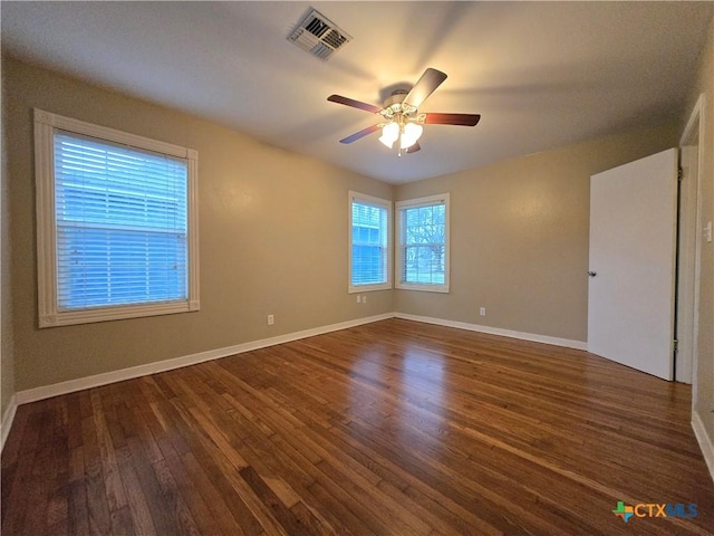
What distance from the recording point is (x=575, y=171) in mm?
3422

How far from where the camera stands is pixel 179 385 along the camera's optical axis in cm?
244

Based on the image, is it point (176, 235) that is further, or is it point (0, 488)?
point (176, 235)

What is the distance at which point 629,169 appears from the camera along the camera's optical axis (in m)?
2.83

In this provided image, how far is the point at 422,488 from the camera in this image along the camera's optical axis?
133 centimetres

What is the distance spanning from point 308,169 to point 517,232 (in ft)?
10.0

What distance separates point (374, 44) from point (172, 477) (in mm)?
2763

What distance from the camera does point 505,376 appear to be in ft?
8.54

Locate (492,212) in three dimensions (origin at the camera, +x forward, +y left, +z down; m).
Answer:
(4.12, -2.00, -0.81)

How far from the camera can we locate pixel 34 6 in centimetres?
159

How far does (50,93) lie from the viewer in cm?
218

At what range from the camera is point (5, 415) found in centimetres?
177

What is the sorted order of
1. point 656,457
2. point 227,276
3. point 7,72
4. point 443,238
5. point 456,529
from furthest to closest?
point 443,238
point 227,276
point 7,72
point 656,457
point 456,529

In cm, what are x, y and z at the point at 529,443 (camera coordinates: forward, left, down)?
(165, -102, 104)

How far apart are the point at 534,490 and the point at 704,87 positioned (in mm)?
2652

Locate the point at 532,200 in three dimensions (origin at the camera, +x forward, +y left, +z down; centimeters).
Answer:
(376, -236, -91)

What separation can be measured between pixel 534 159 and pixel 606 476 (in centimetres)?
358

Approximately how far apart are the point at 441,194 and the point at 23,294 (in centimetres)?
487

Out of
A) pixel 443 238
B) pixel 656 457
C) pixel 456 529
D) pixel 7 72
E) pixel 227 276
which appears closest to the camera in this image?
pixel 456 529

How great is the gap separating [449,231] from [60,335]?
184 inches

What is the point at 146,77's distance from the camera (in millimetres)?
2217

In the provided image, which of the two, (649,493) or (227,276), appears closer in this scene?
(649,493)
